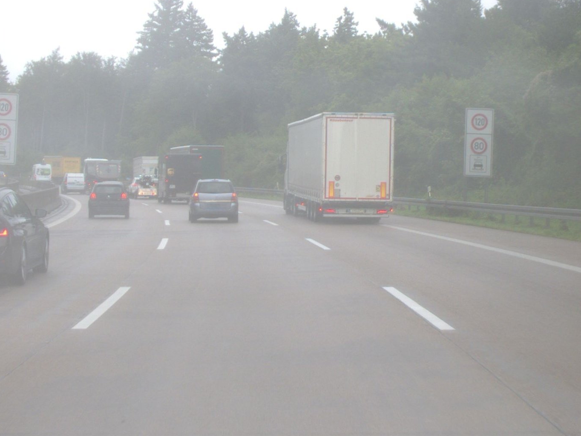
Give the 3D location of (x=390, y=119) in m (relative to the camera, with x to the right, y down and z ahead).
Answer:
(3.48, -3.42, 50.92)

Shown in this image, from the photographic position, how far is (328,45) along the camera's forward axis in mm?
50611

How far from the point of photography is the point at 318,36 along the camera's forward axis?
50.6 m

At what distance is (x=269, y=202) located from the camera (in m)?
51.0

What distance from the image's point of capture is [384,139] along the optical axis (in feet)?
167

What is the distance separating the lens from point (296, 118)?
5094cm

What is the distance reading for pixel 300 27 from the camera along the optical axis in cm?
5053

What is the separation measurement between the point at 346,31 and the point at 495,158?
45.5 feet

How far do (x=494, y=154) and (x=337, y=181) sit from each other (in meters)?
13.4

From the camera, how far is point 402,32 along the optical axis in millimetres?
62068

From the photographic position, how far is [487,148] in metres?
62.1

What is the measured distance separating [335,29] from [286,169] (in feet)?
16.8

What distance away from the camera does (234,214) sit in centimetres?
5097

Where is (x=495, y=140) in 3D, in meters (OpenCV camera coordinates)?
(8.71, -3.28, 62.08)

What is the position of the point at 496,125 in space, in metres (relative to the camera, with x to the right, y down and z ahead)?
(8.74, -3.90, 62.08)

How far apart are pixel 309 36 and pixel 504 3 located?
14144mm
